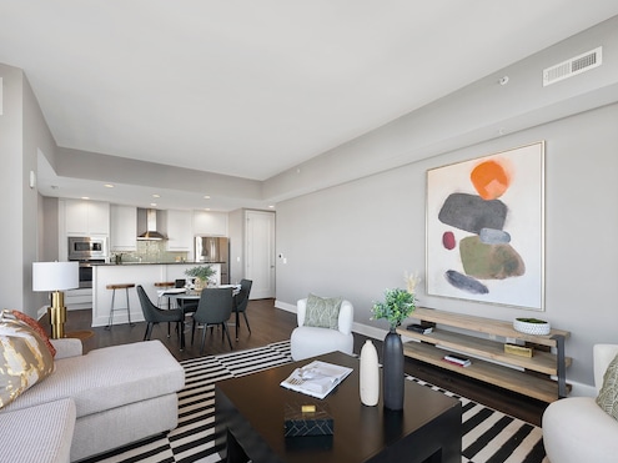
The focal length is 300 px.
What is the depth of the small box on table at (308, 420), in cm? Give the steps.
Edges: (284, 421), (333, 419)
Physical span ≈ 23.2 cm
Apparent span = √((333 - 284)² + (421 - 419)²) = 49 px
Distance from the camera = focal length · physical span / apparent span = 300 · 23.2 / 49 = 142.0 cm
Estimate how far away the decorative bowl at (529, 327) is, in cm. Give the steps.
Edges: (512, 324), (551, 328)
Physical span ≈ 33.3 cm
Apparent span = √((551 - 512)² + (328 - 324)²) = 39 px
Distance from the camera = focal length · physical span / apparent span = 300 · 33.3 / 39 = 256.2 cm
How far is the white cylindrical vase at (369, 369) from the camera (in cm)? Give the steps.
Edges: (369, 339), (369, 406)
Physical span ≈ 37.6 cm
Apparent span = 406 - 339 = 67 px
Distance from the camera = focal length · physical span / apparent span = 300 · 37.6 / 67 = 168.4 cm
